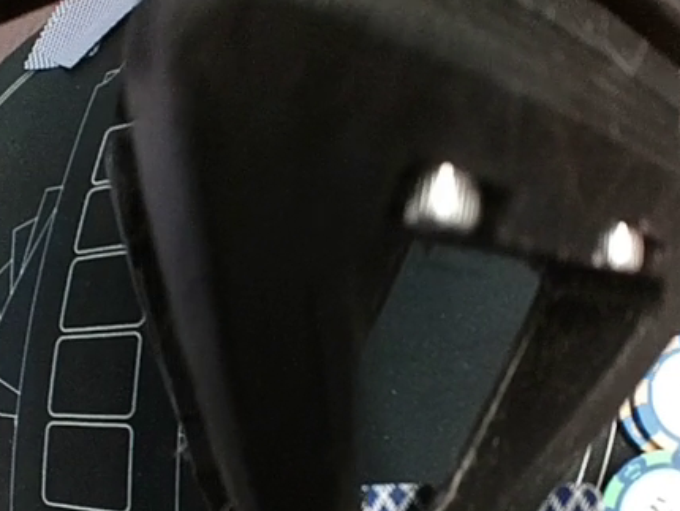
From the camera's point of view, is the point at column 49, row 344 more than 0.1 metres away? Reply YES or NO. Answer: YES
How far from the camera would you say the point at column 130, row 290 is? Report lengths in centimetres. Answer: 20.5 centimetres
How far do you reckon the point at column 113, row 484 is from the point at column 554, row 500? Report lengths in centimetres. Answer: 16.7 centimetres
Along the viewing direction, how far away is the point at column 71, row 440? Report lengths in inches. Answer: 7.2 inches
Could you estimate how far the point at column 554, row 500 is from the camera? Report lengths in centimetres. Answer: 5.9 centimetres
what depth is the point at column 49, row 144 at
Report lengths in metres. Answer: 0.261 metres
